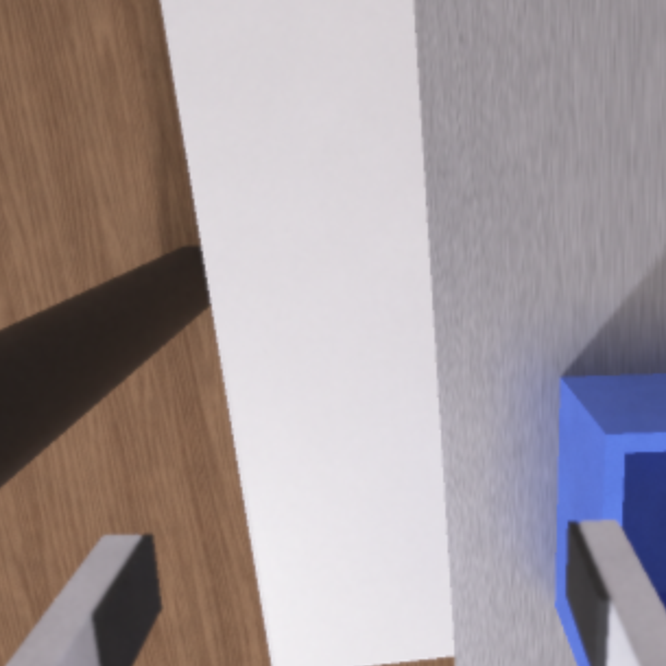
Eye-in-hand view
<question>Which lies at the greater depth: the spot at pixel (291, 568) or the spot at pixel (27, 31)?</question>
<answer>spot at pixel (27, 31)</answer>
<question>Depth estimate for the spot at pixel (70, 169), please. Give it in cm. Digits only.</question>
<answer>114.5</answer>
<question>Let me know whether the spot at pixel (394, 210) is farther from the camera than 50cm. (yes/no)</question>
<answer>No.</answer>
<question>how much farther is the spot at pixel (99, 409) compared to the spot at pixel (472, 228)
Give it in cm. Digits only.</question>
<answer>96.3</answer>
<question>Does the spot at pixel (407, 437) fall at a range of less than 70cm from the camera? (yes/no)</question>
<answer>Yes.</answer>
